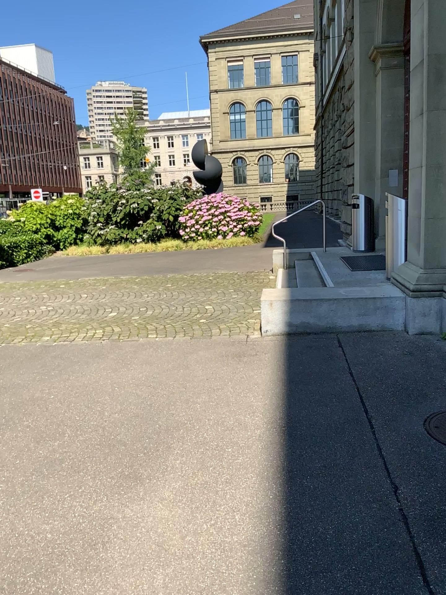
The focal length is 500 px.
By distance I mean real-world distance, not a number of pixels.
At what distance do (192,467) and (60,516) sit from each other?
76cm

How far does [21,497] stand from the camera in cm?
266

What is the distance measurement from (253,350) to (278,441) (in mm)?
1863

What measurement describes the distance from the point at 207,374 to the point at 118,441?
1286 mm

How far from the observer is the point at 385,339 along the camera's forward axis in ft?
16.2

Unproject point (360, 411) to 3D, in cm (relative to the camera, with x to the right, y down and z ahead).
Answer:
(95, 83, 341)

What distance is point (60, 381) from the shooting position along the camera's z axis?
4.32m

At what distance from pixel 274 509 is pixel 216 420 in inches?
41.8

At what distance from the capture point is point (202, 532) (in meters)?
2.32

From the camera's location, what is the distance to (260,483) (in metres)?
2.69

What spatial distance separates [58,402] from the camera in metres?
3.89

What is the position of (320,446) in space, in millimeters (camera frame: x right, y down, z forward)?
(597, 940, 3000)

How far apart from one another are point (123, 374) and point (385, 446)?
239 centimetres

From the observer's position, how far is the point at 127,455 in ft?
9.99

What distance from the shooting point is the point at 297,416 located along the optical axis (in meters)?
3.42

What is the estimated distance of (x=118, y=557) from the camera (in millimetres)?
2172

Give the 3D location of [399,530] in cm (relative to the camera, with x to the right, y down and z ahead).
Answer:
(80, 107, 222)
